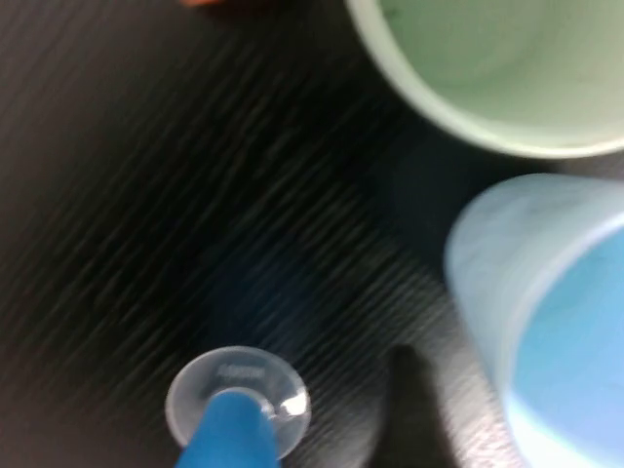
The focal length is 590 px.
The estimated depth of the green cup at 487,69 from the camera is 19.2 centimeters.
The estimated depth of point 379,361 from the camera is 23.0 centimeters.
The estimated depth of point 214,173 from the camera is 21.2 centimeters.
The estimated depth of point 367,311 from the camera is 22.6 centimeters.
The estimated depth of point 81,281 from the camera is 22.1 centimeters.
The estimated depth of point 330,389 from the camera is 23.6 centimeters.
